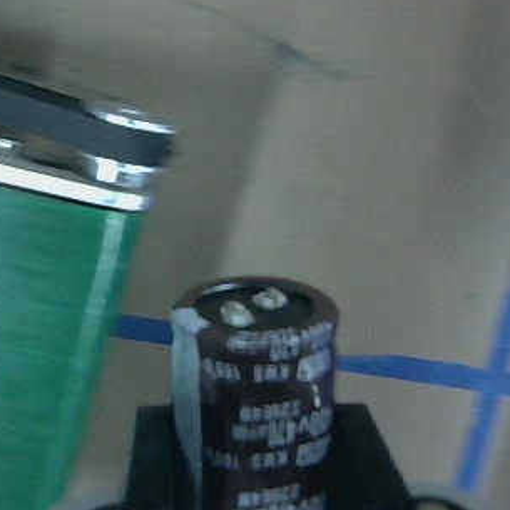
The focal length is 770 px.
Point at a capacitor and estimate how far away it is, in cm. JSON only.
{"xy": [253, 357], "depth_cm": 13.1}
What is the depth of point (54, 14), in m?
0.282
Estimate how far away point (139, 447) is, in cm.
13.9
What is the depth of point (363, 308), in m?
0.304
